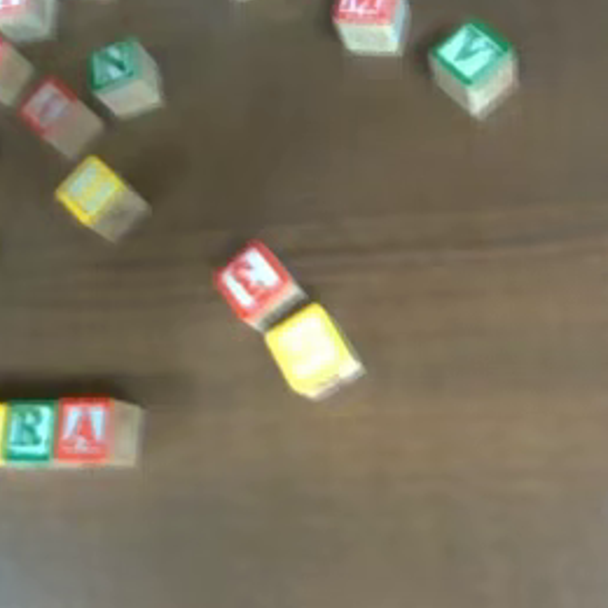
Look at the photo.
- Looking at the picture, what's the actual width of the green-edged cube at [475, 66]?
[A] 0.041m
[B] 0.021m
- A
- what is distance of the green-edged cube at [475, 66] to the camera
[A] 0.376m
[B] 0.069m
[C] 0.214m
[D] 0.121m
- A
